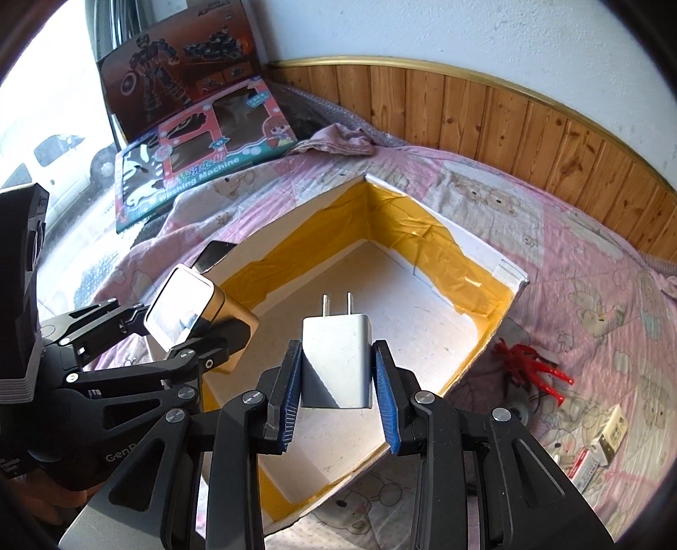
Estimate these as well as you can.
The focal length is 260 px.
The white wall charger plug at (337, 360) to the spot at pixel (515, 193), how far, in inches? 22.2 inches
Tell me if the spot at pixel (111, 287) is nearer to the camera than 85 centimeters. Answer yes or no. yes
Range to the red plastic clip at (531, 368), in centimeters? 22.4 centimeters
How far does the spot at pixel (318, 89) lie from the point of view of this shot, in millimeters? 572 millimeters
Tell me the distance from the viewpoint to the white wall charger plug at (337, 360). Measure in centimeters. 10.6 centimeters
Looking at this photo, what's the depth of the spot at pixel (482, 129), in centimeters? 43.3 centimeters
